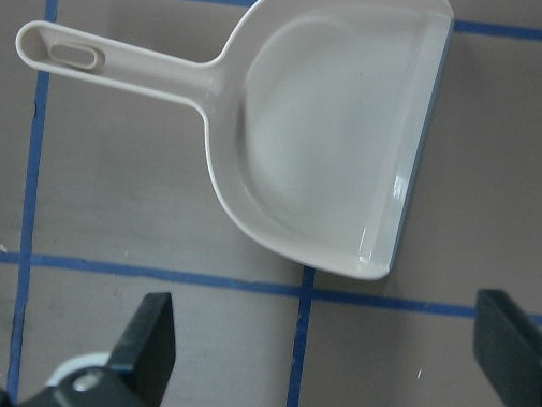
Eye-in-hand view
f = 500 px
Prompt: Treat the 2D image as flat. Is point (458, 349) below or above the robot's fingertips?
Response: Below

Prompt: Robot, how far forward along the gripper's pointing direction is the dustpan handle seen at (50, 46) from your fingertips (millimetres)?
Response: 202 millimetres

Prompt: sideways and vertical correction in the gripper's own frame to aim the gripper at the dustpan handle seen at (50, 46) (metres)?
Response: Left 0.178 metres, then up 0.085 metres

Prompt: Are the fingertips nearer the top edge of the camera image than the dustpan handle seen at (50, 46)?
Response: No

